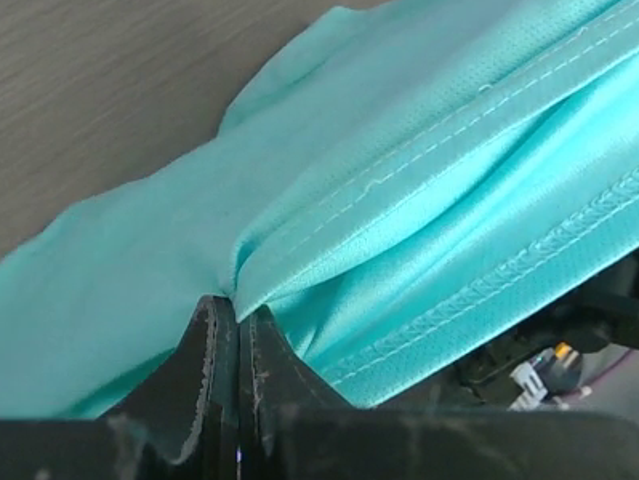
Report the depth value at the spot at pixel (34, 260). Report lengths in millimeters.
421mm.
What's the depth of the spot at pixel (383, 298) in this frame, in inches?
5.9in.
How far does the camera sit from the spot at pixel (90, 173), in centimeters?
46.8cm.
